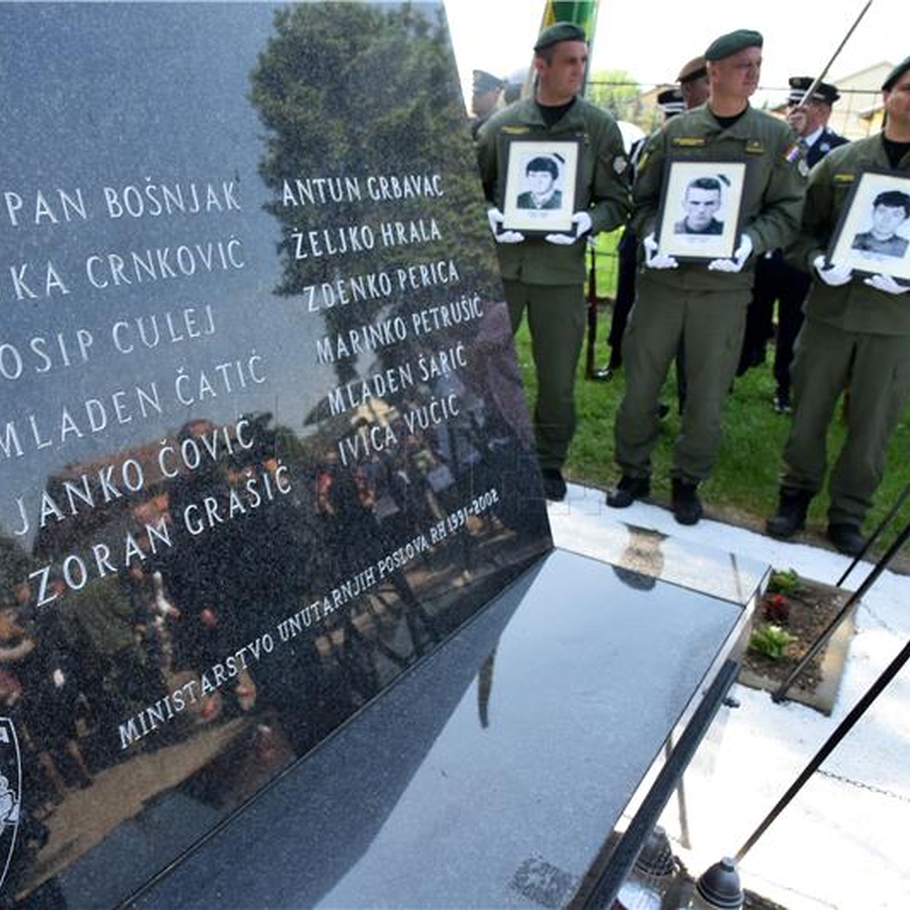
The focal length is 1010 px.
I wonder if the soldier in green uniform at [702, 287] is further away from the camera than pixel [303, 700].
yes
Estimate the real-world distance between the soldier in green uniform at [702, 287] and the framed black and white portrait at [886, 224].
0.62 m
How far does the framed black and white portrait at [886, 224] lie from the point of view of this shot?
3.49 m
